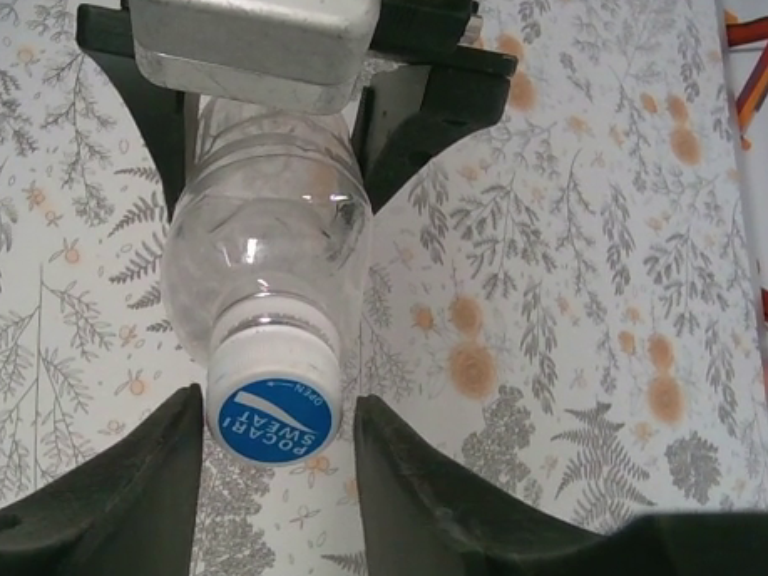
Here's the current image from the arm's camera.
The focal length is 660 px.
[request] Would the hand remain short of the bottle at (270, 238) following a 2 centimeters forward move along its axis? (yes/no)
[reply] Yes
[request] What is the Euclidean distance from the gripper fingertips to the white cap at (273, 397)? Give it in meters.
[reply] 0.013 meters
